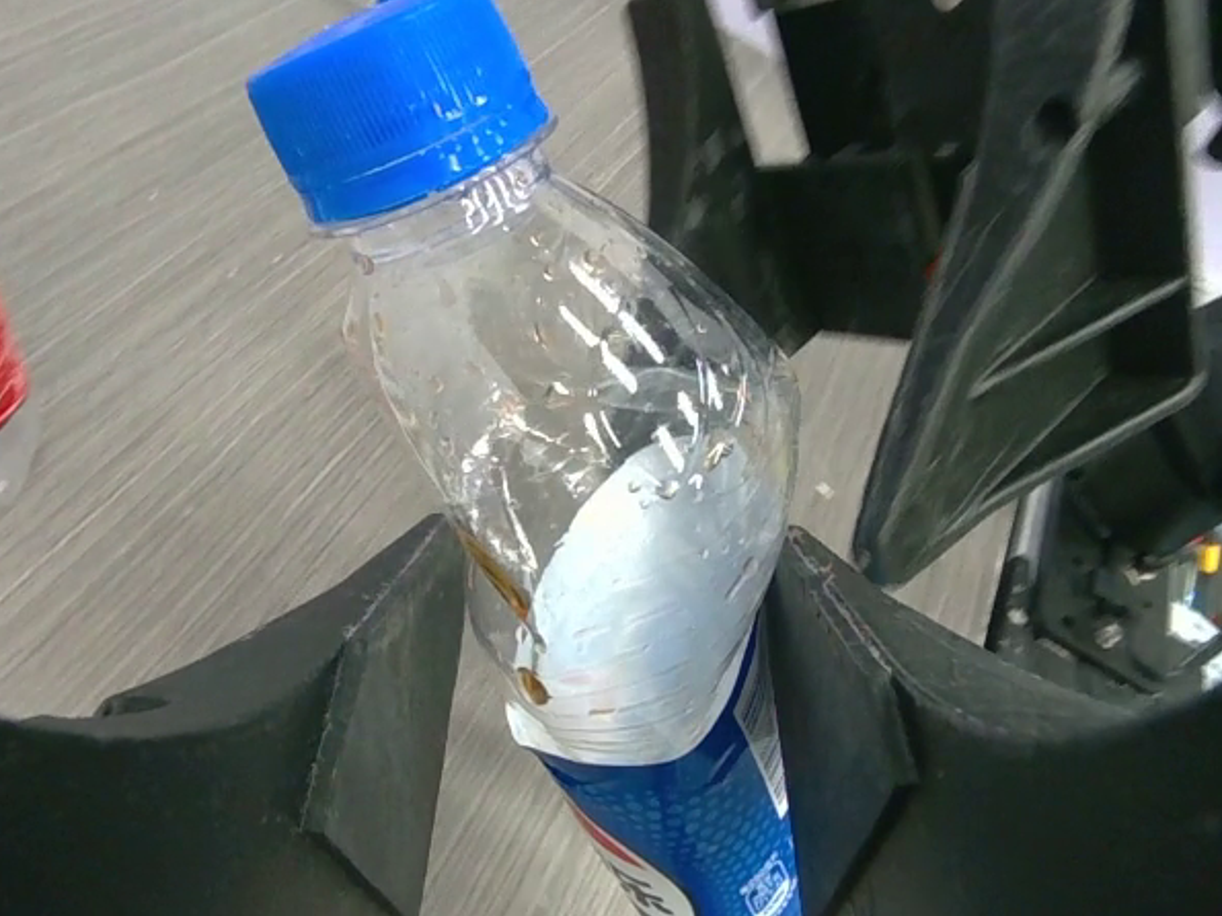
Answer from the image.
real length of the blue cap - 3 cm.
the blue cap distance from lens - 9 cm.
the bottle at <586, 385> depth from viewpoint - 10 cm.
